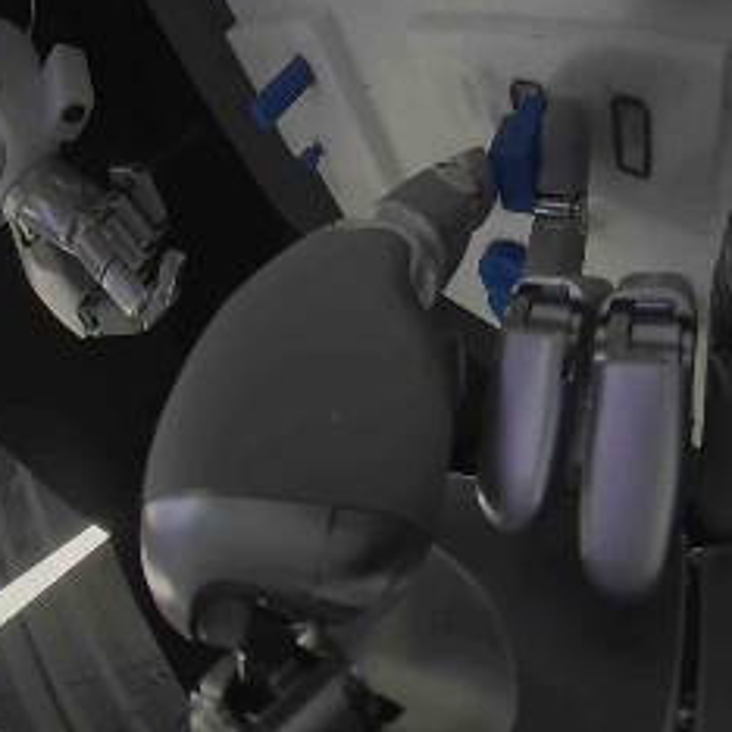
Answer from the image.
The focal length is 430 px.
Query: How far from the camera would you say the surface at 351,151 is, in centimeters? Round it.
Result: 25 cm
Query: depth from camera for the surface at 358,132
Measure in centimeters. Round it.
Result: 23 cm
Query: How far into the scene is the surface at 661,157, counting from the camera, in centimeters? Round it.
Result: 9 cm
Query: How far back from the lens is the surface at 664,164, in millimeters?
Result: 93 mm
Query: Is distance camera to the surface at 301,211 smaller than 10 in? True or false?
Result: false
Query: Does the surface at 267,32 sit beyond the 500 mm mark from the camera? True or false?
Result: false
